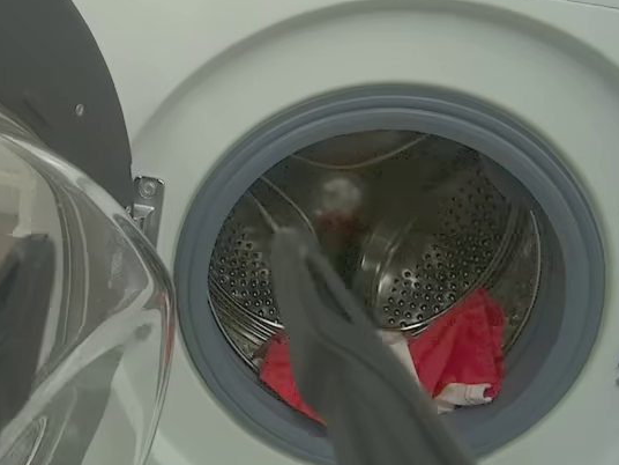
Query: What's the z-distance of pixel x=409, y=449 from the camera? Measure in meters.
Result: 0.068
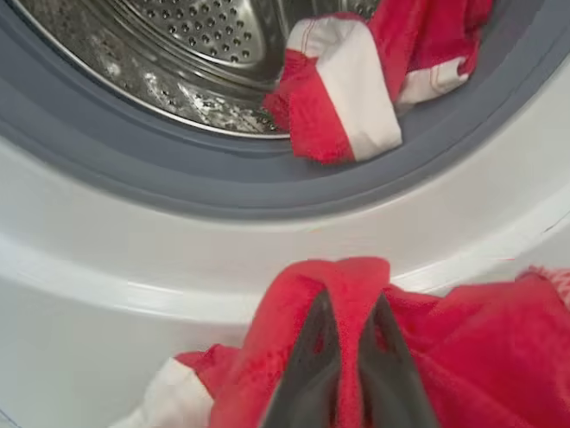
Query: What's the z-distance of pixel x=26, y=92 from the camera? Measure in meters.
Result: 0.238
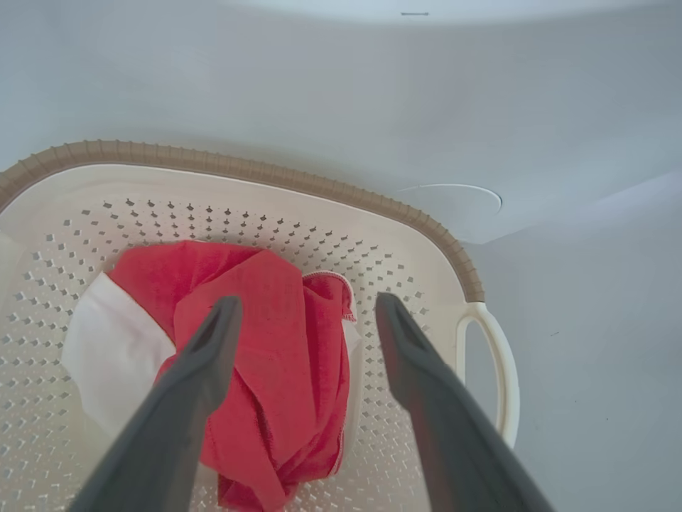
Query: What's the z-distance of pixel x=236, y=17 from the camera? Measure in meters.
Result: 0.149
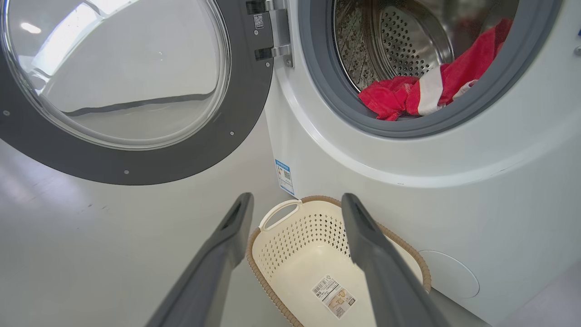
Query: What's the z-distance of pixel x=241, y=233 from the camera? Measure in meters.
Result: 0.088
